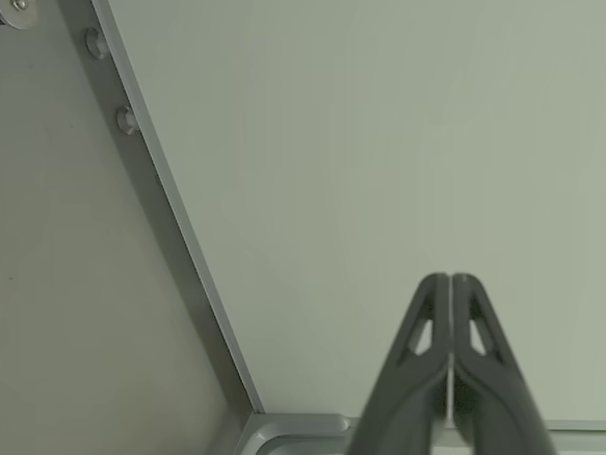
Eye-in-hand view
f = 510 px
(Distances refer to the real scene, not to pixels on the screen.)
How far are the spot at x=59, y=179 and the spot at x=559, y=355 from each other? Measured point to point, the spot at x=59, y=179 and the spot at x=559, y=355 are 72.8 centimetres apart.
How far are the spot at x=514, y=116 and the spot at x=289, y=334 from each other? Measured point to point, the spot at x=514, y=116 and the spot at x=289, y=334 are 50.3 centimetres apart.
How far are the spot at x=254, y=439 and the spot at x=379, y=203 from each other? Measured point to point, the spot at x=254, y=439 and the spot at x=379, y=203 are 53.8 centimetres apart.
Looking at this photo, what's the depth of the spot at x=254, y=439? In this image, the depth of the spot at x=254, y=439 is roughly 96.0 centimetres.
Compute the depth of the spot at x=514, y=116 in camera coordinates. The image puts the spot at x=514, y=116 at a depth of 56.3 centimetres.
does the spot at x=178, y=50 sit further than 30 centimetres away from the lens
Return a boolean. true
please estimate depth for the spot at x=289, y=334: Along the camera's viewing axis, the spot at x=289, y=334 is 86.2 centimetres out.
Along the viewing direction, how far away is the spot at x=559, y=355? The image puts the spot at x=559, y=355 at a depth of 72.7 centimetres.
